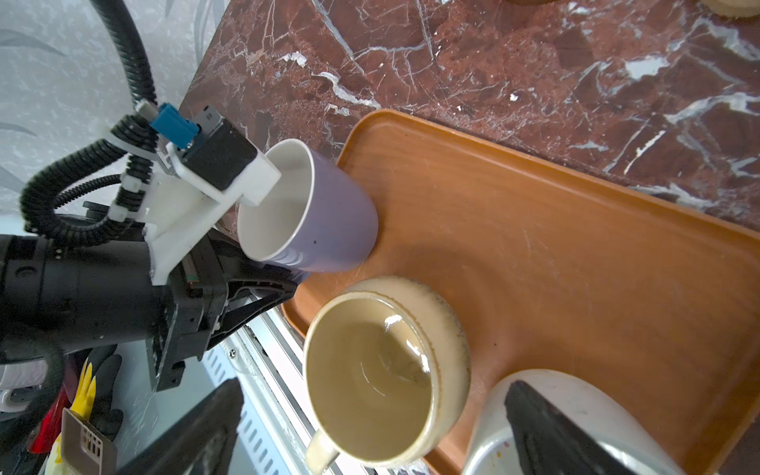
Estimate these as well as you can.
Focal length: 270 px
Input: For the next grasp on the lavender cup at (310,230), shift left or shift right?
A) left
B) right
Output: A)
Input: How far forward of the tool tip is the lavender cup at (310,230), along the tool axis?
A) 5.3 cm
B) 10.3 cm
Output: B)
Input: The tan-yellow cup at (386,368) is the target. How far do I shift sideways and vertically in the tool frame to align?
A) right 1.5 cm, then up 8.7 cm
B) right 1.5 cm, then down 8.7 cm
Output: B)
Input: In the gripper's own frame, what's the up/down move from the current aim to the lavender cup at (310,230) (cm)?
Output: up 1.1 cm
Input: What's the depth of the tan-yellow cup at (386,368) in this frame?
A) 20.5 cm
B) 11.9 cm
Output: A)
